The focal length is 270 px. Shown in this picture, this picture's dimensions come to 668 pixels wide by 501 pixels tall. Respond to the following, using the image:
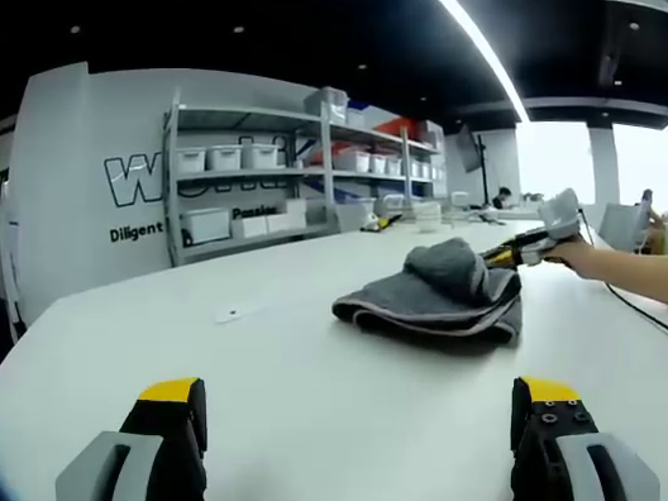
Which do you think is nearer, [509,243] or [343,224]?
[509,243]

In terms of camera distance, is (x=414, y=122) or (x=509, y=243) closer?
(x=509, y=243)

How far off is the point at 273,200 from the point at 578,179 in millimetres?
6065

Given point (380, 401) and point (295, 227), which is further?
point (295, 227)

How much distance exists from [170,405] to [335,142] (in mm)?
3771

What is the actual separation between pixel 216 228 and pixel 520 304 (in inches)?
89.06

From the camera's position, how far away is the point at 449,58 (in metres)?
2.85

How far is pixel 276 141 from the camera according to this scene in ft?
9.54

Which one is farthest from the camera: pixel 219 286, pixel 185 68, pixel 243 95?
pixel 243 95

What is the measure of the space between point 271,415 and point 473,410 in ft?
0.45

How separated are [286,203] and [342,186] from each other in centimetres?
124.9

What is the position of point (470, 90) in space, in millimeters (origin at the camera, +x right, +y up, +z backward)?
(2351, 2939, -3753)

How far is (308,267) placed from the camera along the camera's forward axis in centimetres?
61.8

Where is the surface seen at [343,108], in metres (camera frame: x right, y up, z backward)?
(0.079, 1.640, -2.790)

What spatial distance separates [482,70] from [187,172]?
419.7cm

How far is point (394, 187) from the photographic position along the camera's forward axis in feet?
14.19

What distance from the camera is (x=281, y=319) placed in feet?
1.08

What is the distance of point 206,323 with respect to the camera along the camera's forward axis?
33.1 centimetres

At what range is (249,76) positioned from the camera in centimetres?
258.8

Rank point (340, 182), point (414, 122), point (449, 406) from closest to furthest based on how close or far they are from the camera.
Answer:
point (449, 406) → point (340, 182) → point (414, 122)

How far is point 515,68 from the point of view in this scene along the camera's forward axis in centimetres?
279.4

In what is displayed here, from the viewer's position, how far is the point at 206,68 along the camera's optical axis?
220.5cm

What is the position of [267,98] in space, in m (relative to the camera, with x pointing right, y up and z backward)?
(-0.826, 1.827, -2.790)
